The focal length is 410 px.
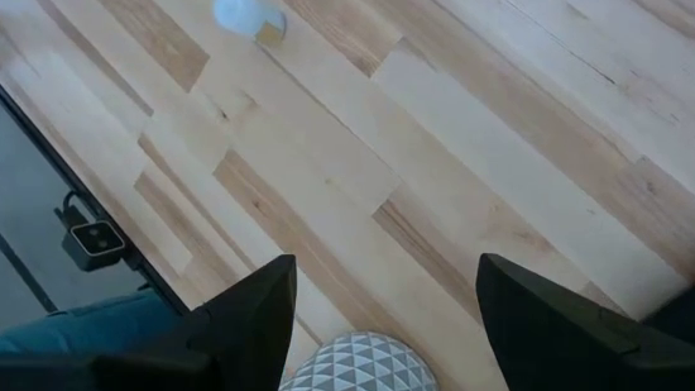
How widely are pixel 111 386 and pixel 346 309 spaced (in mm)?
358

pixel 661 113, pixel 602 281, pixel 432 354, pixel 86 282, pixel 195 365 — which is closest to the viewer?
pixel 195 365

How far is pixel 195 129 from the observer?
0.427m

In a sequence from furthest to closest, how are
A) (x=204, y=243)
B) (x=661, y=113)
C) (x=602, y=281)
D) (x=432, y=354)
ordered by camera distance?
(x=204, y=243), (x=432, y=354), (x=602, y=281), (x=661, y=113)

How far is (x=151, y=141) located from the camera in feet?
1.485

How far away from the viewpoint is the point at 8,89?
538mm

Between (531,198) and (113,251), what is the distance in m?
0.430

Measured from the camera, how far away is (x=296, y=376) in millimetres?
306

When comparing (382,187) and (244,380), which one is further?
(382,187)

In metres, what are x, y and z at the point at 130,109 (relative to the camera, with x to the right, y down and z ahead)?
(-0.242, -0.096, 0.459)

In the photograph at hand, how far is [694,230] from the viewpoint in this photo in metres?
0.274

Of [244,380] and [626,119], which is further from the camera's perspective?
[626,119]

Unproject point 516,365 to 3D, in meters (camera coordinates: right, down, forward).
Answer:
(0.036, 0.036, 0.086)

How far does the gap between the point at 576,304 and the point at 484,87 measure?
0.884 feet

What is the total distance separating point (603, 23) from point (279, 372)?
0.315 m

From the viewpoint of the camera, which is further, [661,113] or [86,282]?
[86,282]

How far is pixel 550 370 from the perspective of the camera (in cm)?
7.3

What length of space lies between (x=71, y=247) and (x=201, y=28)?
0.886 ft

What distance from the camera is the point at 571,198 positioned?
30.1cm

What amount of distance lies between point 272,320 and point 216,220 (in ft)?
1.208

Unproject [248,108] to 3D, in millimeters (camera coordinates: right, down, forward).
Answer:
(-96, -84, 399)

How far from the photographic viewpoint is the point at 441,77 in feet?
1.075

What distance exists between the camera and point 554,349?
71 millimetres
